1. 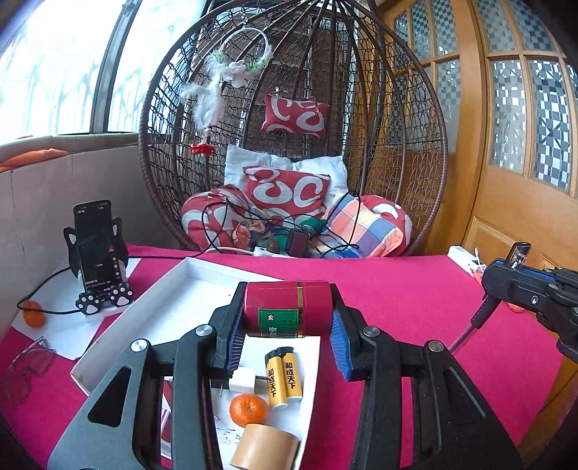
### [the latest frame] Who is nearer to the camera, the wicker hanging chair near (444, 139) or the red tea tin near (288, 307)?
The red tea tin

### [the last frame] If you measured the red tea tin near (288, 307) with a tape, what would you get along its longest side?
Approximately 42 millimetres

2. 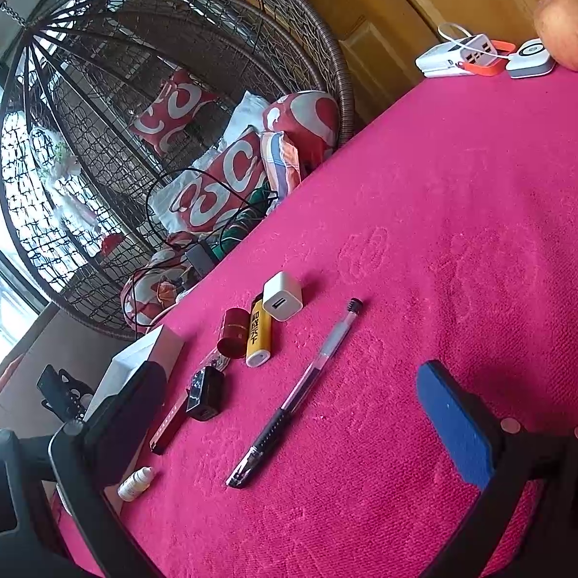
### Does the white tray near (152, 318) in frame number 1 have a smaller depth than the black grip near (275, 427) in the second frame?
No

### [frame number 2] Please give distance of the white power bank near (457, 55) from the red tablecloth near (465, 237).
Approximately 314 millimetres

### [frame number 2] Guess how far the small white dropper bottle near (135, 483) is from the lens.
Approximately 211 millimetres

